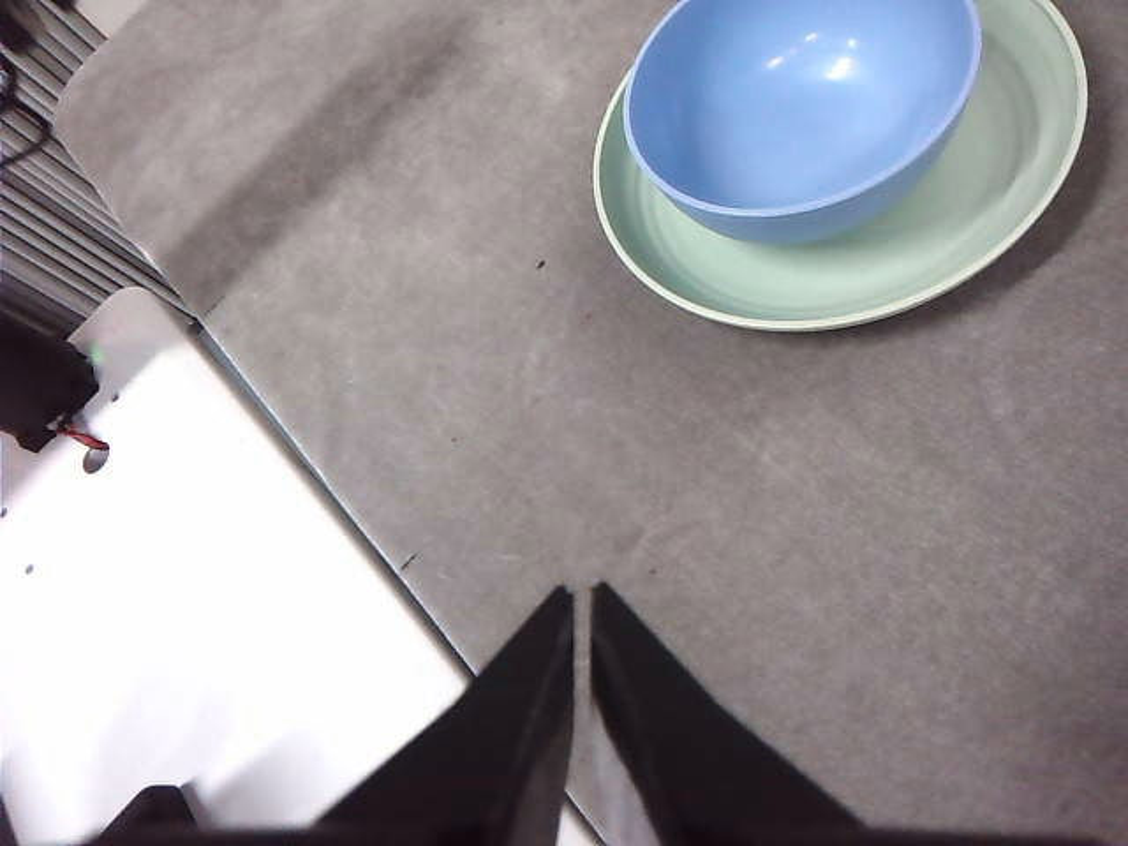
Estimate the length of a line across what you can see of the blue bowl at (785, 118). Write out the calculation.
Real span ≈ 12.7 cm
Opposite edges: (624, 121), (956, 121)
Span in the image = 956 - 624 = 332 px
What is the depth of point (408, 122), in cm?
47.3
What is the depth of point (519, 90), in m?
0.450
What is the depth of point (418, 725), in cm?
32.8
